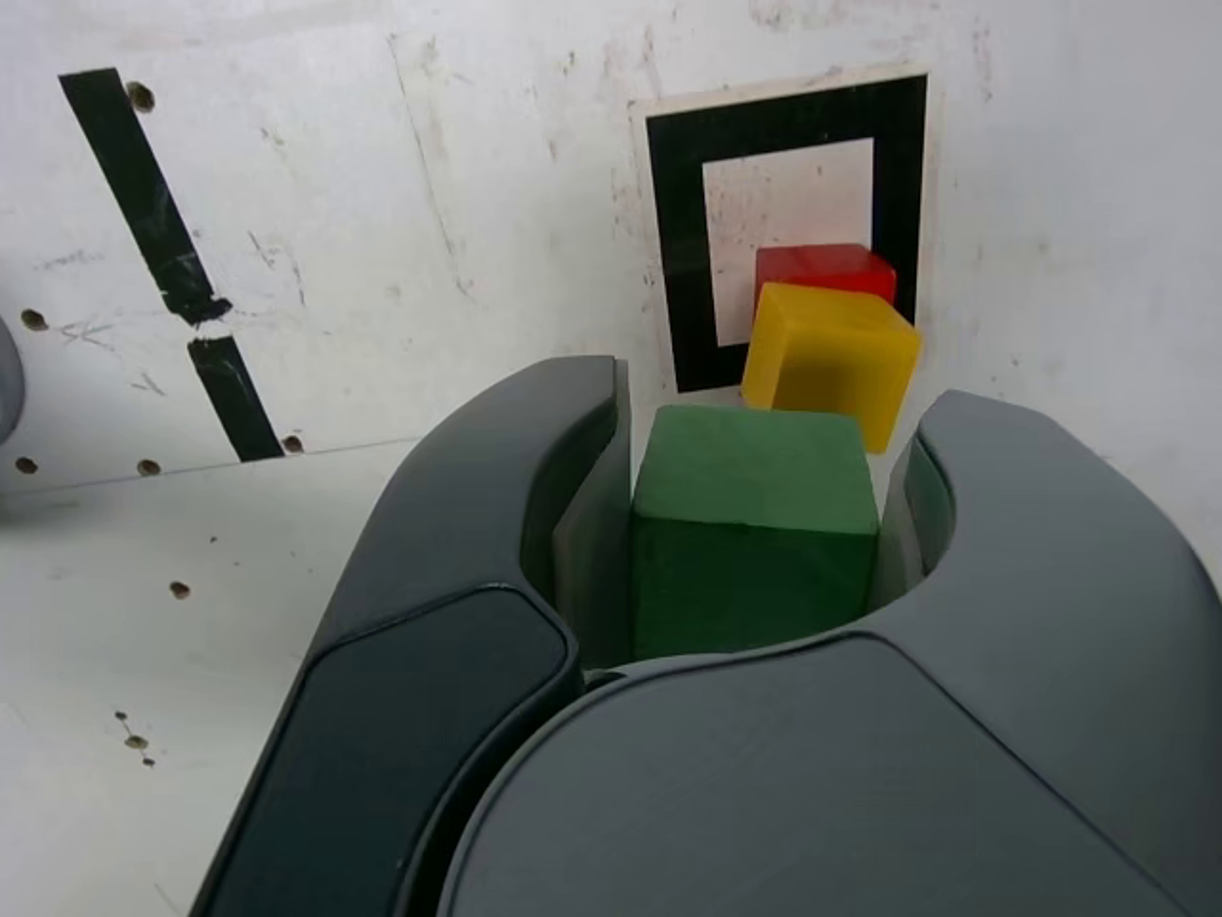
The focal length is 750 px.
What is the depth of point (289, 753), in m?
0.064
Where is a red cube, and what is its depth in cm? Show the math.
Location: (825, 274)
Edge pixels: (755, 273), (896, 275)
Span in the image = sqrt((896 - 755)^2 + (275 - 273)^2) = 141 px
Physical span: about 4.7 cm
Distance from the camera = focal length * physical span / span in the image = 750 * 4.7 / 141 = 25.0 cm
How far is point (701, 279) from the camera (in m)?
0.286
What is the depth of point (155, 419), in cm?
30.6
